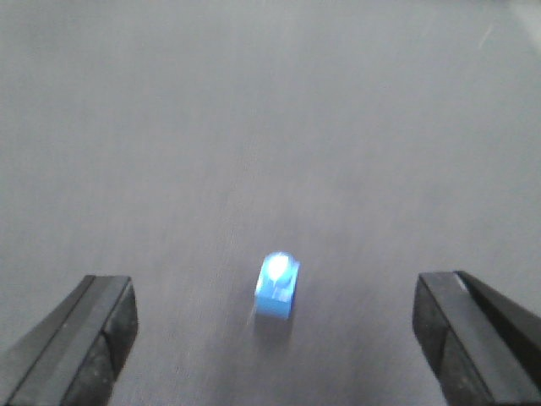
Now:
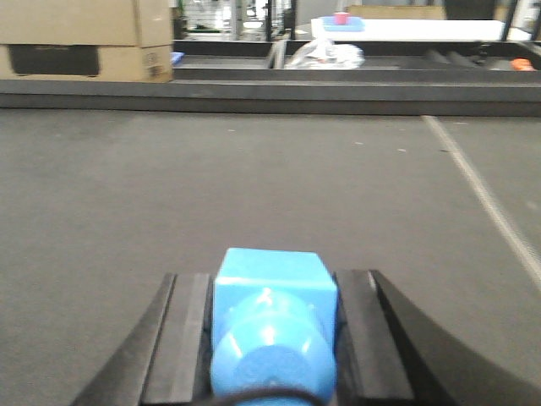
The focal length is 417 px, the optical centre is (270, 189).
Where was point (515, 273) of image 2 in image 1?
out of view
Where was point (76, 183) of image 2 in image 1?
[79, 50]
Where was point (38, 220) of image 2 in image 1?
[35, 98]
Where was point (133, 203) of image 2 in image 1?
[148, 85]
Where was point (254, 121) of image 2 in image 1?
out of view
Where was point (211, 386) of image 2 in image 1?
moved
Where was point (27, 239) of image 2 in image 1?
[23, 124]
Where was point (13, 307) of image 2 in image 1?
[7, 214]
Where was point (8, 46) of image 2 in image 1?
out of view
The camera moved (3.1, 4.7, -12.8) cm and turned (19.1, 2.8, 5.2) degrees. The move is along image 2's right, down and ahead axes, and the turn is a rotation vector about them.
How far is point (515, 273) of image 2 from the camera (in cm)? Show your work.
Same point in image 1: out of view, so can't triangulate
Depth ~ 58.0 cm
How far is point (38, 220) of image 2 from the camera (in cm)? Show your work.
Same point in image 1: (35, 98)
Lens distortion: small
With the camera's turn undone = (35, 98) rotated by (-19.1, -2.8, -5.2) degrees = (8, 261)
Parallax in y = 261 - 220 = 41 px
Pixels from centre = 261 - 189 = 72 px
Depth = (focal length * move down - pixels from centre * move ahead) / parallax = (417 * 4.7 - 72 * (-12.8)) / 41 = (1959.9 - (-921.6)) / 41 = 2881.5 / 41 = 70.3 cm
